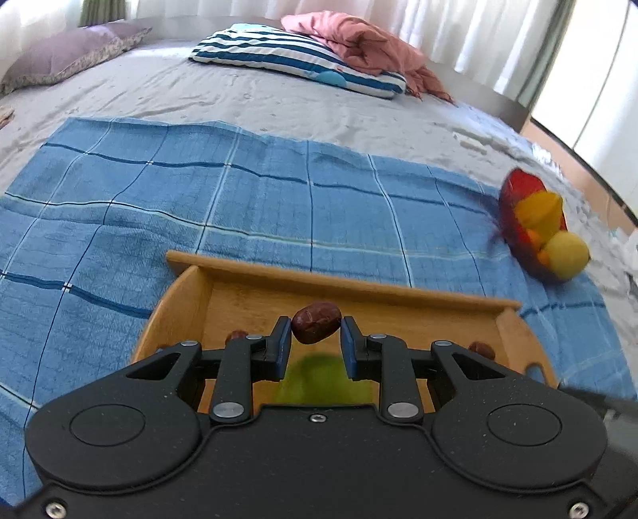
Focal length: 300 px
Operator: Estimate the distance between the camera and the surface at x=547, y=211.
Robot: Close to 373 millimetres.
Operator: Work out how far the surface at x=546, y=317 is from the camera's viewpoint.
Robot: Approximately 303 millimetres.
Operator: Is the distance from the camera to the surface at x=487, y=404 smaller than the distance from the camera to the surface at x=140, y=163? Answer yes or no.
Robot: Yes.
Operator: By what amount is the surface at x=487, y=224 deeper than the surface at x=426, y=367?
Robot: My estimate is 329 millimetres.
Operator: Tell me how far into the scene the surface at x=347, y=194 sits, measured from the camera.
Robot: Looks like 366 millimetres.
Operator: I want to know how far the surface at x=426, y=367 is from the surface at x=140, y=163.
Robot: About 373 millimetres apart.
